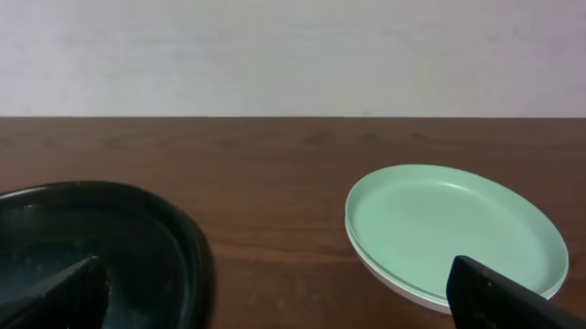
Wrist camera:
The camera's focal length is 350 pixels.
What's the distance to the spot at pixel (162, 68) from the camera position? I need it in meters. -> Around 0.574 meters.
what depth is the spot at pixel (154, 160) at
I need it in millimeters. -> It's about 494 millimeters away.
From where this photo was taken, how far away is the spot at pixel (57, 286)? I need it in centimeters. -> Around 7.3 centimeters.
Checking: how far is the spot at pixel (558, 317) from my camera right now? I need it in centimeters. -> It's 6.9 centimeters away.
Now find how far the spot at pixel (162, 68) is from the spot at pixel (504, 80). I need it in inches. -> About 22.5 inches, straight-line.
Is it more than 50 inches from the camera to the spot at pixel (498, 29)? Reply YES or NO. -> NO
